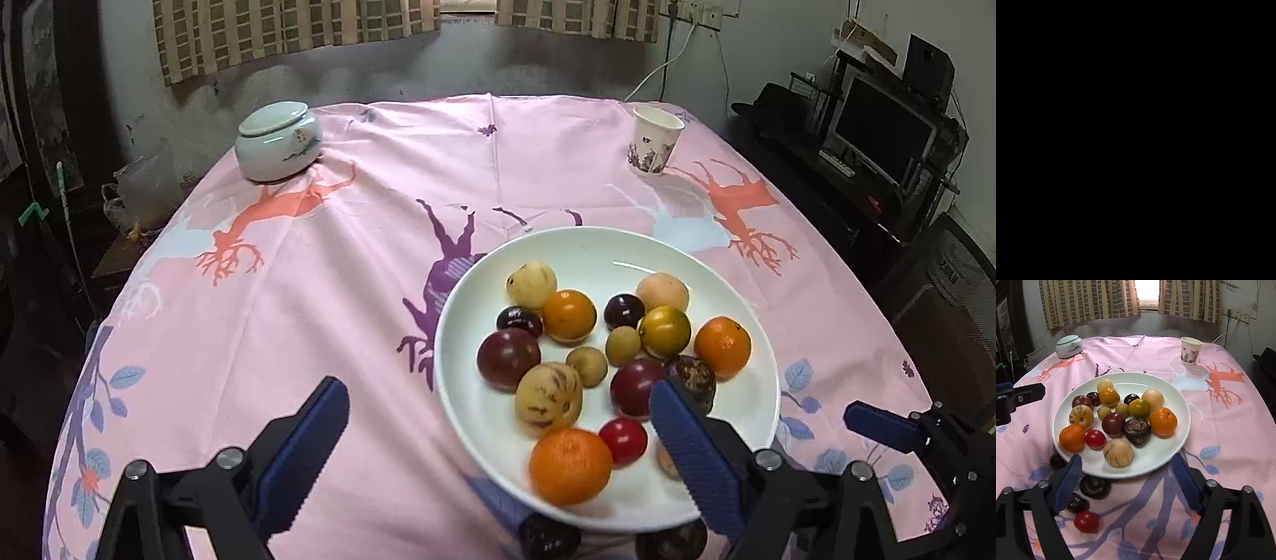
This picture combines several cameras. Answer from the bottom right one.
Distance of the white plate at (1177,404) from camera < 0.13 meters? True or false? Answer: false
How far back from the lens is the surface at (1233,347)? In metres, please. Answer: roughly 0.858 meters
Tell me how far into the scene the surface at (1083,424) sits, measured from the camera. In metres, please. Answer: roughly 0.232 meters
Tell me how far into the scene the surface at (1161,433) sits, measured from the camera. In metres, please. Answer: roughly 0.223 meters
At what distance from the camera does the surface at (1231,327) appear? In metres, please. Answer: roughly 0.745 meters
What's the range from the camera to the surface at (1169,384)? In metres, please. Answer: roughly 0.295 meters
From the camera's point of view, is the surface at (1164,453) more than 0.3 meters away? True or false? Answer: false
